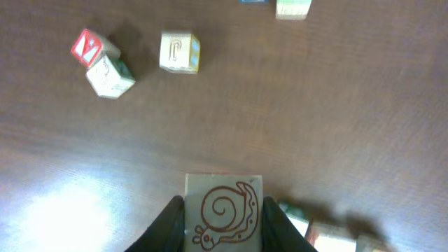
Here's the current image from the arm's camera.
[INFO] fingertips to the block @ (x=92, y=45) along approach axis (m): 0.185
[INFO] lateral correction for the block @ (x=92, y=45): left
